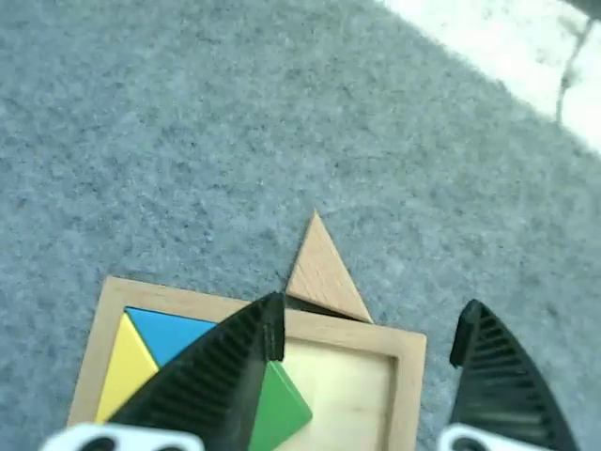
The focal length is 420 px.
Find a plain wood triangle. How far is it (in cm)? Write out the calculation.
Location: (320, 281)
Opposite edges: (289, 295), (344, 266)
Size in pixels = √((344 - 289)² + (295 - 266)²) = 62 px
Physical size ≈ 2.3 cm
Depth = focal length × physical size / size in pixels = 420 × 2.3 / 62 = 15.6 cm
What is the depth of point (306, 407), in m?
0.150
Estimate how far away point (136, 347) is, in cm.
15.5
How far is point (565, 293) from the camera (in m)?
0.165
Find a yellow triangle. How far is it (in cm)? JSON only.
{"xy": [132, 365], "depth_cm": 15.4}
